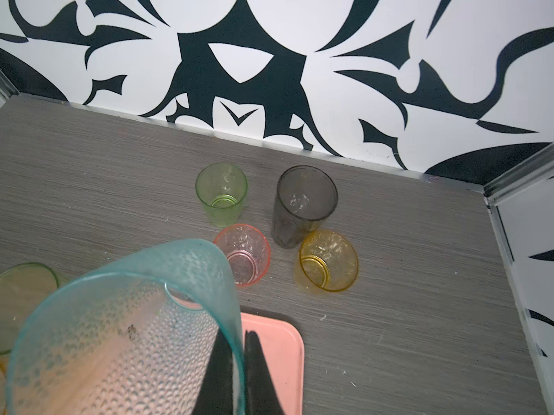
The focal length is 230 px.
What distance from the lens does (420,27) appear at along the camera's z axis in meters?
0.368

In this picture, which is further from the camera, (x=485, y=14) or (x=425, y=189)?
(x=425, y=189)

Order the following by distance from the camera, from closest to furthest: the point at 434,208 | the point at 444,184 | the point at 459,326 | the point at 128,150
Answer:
the point at 459,326 → the point at 128,150 → the point at 434,208 → the point at 444,184

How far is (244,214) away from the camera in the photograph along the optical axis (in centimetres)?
44.9

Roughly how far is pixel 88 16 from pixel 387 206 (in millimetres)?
663

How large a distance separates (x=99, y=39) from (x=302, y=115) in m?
0.422

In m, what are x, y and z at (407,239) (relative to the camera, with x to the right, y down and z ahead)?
(0.247, 0.058, 0.483)

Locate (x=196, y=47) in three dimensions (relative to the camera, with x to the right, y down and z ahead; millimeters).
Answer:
(-149, -275, 410)

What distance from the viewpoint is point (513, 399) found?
387 mm

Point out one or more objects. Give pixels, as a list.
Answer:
- teal glass [124, 323]

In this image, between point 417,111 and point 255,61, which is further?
point 417,111

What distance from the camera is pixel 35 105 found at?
486mm

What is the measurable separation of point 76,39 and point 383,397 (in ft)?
2.600

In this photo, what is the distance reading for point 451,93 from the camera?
0.440 m

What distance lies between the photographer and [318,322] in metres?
0.384

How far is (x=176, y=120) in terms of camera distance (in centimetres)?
54.3

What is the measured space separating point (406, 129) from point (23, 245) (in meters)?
0.745

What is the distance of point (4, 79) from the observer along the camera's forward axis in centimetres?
48.7
